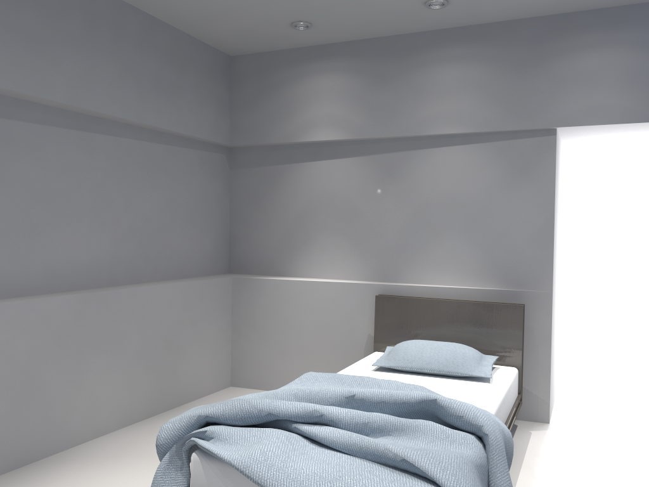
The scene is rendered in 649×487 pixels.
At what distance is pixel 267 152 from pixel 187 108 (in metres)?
0.79

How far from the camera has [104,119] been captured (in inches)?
143

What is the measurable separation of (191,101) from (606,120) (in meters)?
2.91

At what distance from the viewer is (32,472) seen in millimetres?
2962

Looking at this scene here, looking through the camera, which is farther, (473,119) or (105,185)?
(473,119)

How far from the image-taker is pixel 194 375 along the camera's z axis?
13.9 ft

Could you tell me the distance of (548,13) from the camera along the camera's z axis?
3.72m

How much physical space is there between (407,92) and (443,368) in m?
2.02

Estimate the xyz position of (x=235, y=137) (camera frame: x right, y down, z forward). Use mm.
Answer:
(-752, -896, 4745)

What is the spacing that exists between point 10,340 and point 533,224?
3.27 meters

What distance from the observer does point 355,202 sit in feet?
14.5

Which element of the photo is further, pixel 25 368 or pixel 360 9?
pixel 360 9

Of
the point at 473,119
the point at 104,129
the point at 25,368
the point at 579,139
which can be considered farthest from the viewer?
the point at 579,139

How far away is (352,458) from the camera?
209 cm

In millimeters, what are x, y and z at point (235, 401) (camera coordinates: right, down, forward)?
(-373, 659, 2352)

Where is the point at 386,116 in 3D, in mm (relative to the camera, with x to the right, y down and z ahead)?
(463, -953, 4213)

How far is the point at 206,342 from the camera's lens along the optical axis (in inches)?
170

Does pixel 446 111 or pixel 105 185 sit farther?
pixel 446 111

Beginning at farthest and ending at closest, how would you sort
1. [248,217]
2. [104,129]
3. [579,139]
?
1. [248,217]
2. [579,139]
3. [104,129]

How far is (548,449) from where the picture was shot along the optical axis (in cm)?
338

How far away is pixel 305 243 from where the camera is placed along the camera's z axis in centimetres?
460

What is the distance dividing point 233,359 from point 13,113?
96.5 inches

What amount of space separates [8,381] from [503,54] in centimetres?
365
